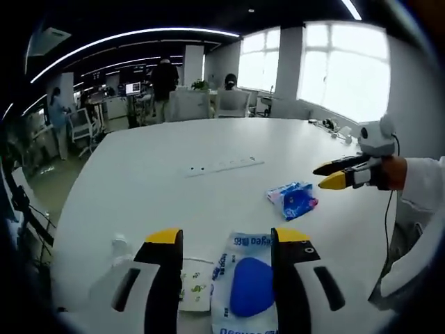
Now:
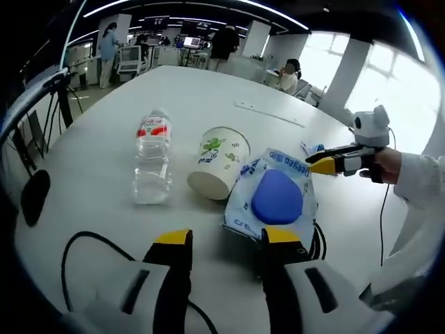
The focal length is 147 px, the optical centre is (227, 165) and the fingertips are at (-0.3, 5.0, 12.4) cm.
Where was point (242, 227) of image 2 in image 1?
[227, 332]
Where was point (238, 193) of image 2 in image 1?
[216, 305]
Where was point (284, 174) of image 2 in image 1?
[254, 259]
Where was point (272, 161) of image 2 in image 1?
[239, 248]
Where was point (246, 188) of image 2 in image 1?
[222, 296]
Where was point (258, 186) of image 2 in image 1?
[232, 285]
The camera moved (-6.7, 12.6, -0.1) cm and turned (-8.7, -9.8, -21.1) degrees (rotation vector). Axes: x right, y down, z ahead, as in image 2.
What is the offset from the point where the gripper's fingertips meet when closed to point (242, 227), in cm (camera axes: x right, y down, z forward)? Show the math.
In image 1: (227, 332)
Lens distortion: too large to triangulate
Depth: about 12.8 cm
Right of the camera: about 1.4 cm
Down from the camera: about 5.7 cm
Offset = (right, down, depth) - fingertips = (1.4, 5.7, 12.8) - (-0.3, 5.0, 12.4) = (1.7, 0.7, 0.4) cm
Would the fingertips close on that exact spot? yes
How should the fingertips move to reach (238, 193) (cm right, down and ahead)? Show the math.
In image 1: (216, 305)
Lens distortion: too large to triangulate
Depth: about 17.1 cm
Right of the camera = (x - centre x) * depth / focal length = (238 - 227) * 17.1 / 147 = 1.3 cm
Down from the camera = (y - centre y) * depth / focal length = (193 - 165) * 17.1 / 147 = 3.3 cm
Offset = (right, down, depth) - fingertips = (1.3, 3.3, 17.1) - (-0.3, 5.0, 12.4) = (1.6, -1.7, 4.7) cm
Would the fingertips close on that exact spot? no
